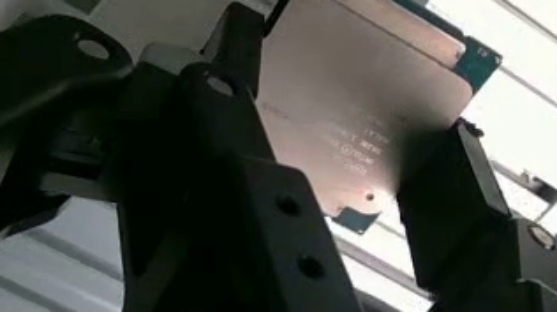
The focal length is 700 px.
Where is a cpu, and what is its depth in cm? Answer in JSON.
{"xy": [371, 83], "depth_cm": 13.8}
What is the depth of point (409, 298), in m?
0.362
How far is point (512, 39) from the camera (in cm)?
29.2
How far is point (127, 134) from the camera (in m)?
0.105
